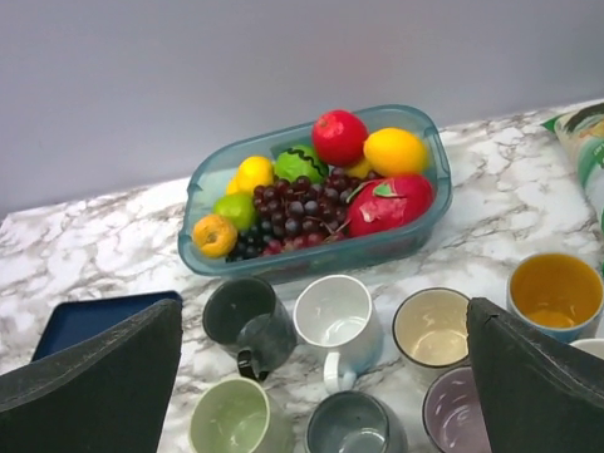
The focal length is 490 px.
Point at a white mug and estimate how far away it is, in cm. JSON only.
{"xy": [337, 323], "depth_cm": 59.3}
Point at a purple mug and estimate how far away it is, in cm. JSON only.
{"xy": [452, 408], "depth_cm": 49.5}
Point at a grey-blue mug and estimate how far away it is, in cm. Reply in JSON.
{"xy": [357, 446], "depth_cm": 51.7}
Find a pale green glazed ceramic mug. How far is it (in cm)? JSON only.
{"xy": [240, 432], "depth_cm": 54.1}
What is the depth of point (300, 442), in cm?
54.0
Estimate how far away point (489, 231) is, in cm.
64.4
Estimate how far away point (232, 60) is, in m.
0.705
